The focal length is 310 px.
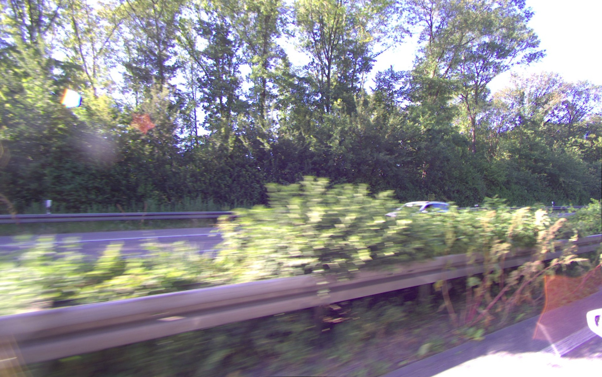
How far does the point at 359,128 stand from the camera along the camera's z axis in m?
24.9

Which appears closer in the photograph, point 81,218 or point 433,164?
point 81,218

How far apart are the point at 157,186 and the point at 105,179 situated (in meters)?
2.41

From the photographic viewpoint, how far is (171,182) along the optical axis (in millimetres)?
17036

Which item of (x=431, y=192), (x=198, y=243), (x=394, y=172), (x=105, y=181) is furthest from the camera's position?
(x=431, y=192)

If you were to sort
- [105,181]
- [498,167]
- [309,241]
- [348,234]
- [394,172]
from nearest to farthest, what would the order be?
[309,241]
[348,234]
[105,181]
[394,172]
[498,167]

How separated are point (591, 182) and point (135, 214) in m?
64.0

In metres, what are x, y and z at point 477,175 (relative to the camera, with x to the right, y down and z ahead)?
(19.01, -1.64, 33.68)

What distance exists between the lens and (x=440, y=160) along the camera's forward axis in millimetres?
27057

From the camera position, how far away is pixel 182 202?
55.3 ft

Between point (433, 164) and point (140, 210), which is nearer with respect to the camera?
point (140, 210)

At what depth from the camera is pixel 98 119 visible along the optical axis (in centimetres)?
1689

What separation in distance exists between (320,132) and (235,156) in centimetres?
678

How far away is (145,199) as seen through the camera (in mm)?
16046

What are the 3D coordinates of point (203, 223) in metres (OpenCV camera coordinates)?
(-5.06, 1.59, 15.66)

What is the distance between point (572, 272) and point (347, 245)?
5.25 metres

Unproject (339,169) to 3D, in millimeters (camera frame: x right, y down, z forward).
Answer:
(2738, -1573, 23442)

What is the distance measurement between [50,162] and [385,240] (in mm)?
17354

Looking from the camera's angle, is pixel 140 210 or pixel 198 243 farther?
pixel 140 210

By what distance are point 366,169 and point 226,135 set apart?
10.9 meters

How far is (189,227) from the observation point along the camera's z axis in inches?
555

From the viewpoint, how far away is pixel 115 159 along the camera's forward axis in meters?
16.3

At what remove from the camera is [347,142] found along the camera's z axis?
71.3 ft
